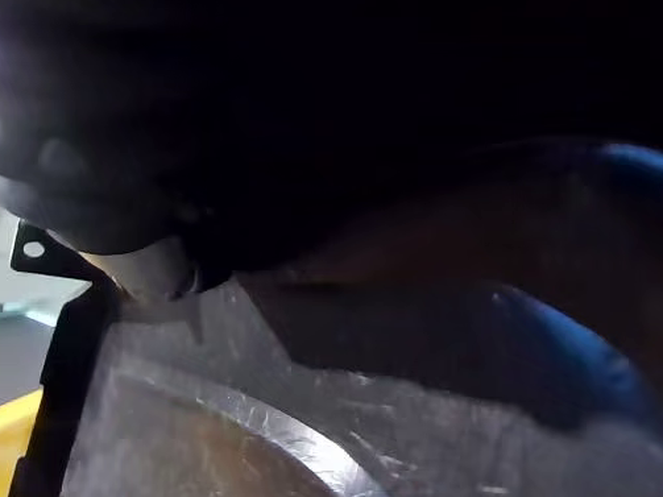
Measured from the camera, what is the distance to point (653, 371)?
2.81 inches

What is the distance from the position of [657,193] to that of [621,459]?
5.0 cm

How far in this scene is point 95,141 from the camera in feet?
0.169

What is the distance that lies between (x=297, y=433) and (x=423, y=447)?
0.026 meters

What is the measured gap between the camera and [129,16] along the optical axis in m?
0.045

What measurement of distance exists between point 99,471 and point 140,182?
81mm

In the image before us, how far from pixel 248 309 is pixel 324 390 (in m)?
0.026

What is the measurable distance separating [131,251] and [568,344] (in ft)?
0.272

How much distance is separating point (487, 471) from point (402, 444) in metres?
0.016

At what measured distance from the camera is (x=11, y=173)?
0.166 feet

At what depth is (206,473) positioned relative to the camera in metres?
0.087

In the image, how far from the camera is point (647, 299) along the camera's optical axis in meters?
0.076

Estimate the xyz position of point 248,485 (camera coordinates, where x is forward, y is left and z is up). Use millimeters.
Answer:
(83, 18, -50)

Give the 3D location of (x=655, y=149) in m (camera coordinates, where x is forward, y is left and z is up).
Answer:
(0.080, -0.063, 0.019)

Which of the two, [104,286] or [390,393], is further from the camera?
[104,286]

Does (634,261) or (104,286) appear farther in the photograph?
(104,286)

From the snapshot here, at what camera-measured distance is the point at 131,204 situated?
0.199 feet

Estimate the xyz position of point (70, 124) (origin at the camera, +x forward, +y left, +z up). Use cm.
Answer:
(4.8, 3.1, 1.5)

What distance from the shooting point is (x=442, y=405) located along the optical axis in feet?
0.258

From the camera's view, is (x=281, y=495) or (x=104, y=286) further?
(x=104, y=286)

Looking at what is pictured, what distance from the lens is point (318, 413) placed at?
8.4cm
